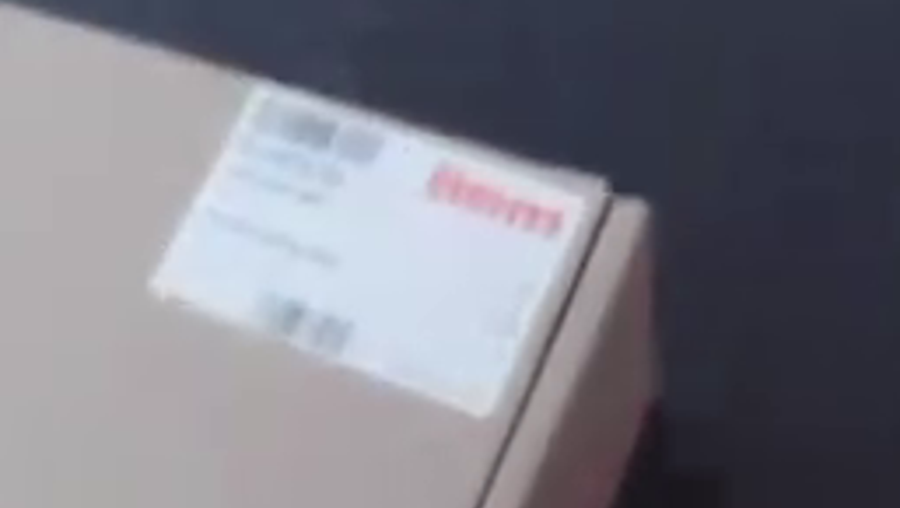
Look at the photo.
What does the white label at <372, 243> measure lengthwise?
66 mm
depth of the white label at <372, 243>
342 mm
